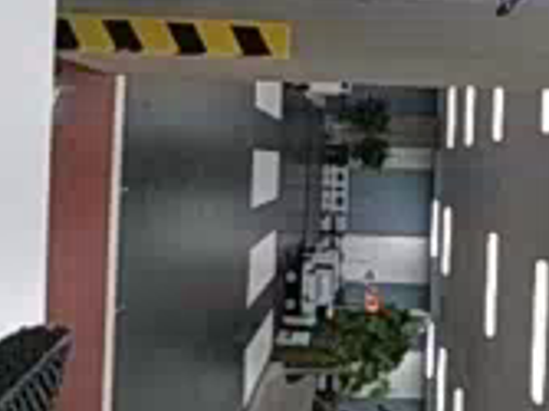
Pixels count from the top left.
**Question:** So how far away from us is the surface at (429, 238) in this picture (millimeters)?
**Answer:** The camera is 9559 millimeters from the surface at (429, 238).

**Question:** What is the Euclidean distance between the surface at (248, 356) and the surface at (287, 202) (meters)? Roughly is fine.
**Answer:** Around 2.70 meters.

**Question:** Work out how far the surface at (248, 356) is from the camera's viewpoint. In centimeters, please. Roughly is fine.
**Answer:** Approximately 679 centimeters.

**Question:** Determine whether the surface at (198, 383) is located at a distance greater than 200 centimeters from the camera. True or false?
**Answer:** True.

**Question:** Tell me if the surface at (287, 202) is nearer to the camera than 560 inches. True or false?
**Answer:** True.

